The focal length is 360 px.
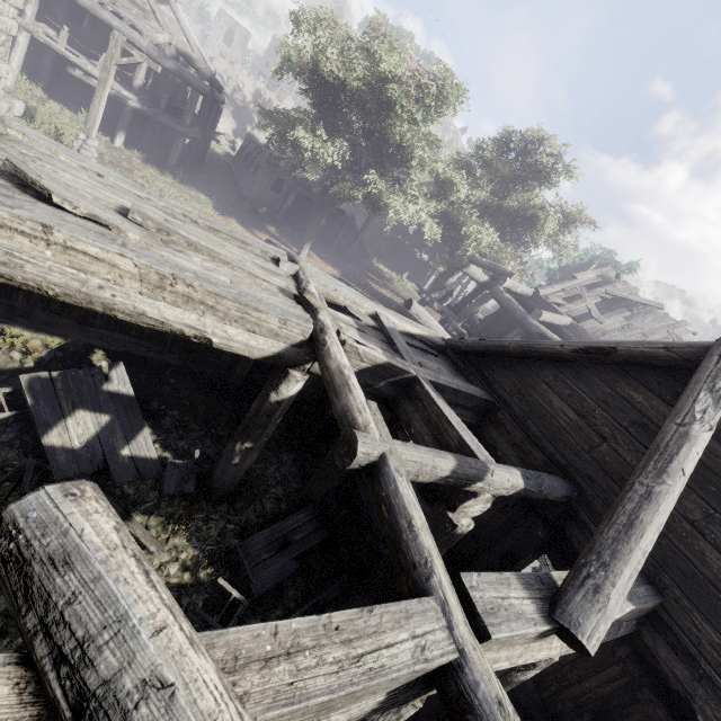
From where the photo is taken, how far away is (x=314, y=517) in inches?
310

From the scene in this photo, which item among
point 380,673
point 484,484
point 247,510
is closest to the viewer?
point 380,673

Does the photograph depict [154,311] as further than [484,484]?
No

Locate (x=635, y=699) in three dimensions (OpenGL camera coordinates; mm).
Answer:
(3871, -4758, -5066)

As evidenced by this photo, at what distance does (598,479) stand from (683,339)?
43.3 ft

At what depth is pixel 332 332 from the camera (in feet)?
18.0

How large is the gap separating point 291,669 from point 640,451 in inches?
243

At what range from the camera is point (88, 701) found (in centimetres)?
126

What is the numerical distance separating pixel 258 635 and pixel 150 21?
2592cm

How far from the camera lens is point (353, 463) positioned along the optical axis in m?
3.71

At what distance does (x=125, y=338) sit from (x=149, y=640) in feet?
23.8

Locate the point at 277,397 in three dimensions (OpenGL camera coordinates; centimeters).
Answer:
(-136, -60, -591)

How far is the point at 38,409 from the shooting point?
234 inches

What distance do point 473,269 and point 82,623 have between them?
17.7m

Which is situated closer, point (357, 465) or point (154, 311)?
point (357, 465)

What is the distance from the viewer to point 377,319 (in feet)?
26.0

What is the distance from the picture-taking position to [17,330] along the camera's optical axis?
659cm

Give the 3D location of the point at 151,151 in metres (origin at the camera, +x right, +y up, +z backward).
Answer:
(-11.51, 11.51, -19.86)

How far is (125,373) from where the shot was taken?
6.86 metres

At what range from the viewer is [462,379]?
27.6 feet

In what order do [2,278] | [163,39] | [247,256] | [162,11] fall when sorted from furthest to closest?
[162,11]
[163,39]
[247,256]
[2,278]

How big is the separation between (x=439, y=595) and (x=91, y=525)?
242 cm
